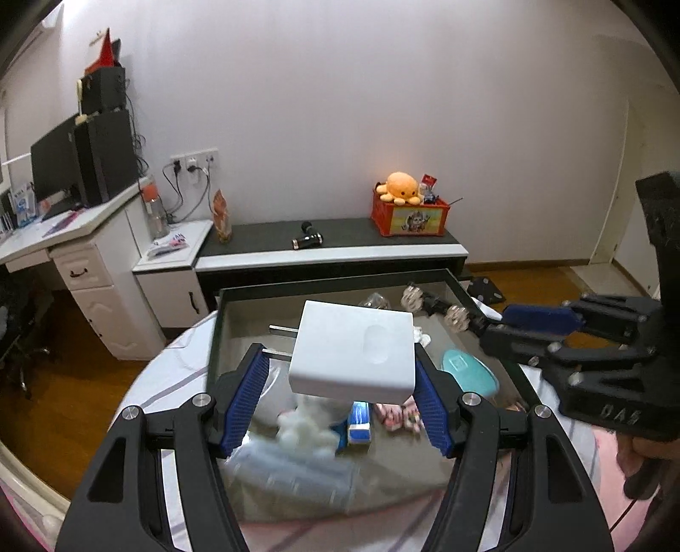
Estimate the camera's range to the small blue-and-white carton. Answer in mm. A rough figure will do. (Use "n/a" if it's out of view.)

193

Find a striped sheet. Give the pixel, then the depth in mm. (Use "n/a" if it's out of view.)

x=178, y=364, 248 millimeters

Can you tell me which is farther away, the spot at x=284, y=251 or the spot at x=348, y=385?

spot at x=284, y=251

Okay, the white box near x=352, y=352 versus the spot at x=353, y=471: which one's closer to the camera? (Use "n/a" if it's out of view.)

white box near x=352, y=352

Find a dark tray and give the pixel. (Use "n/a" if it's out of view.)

x=214, y=335

